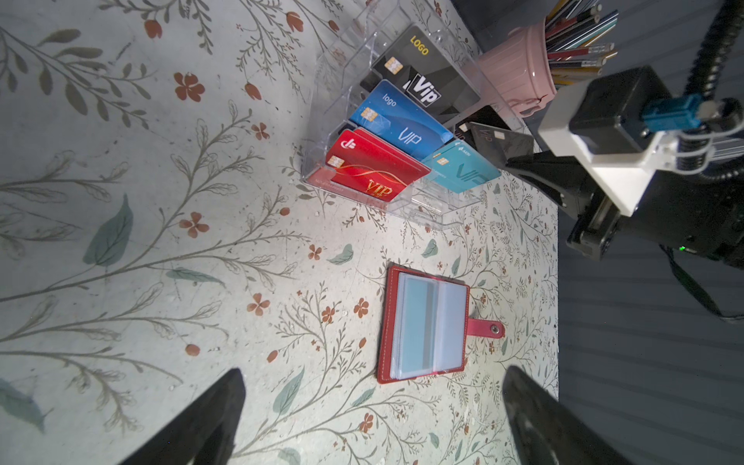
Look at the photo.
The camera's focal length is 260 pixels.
### Is the dark card at column 503, row 140's pixel column index in the image higher than the red card at column 371, row 170's?
yes

### Compared with panning left, does panning the camera right carry more or less chance of the dark card at column 503, row 140 blocking the middle of the view?
more

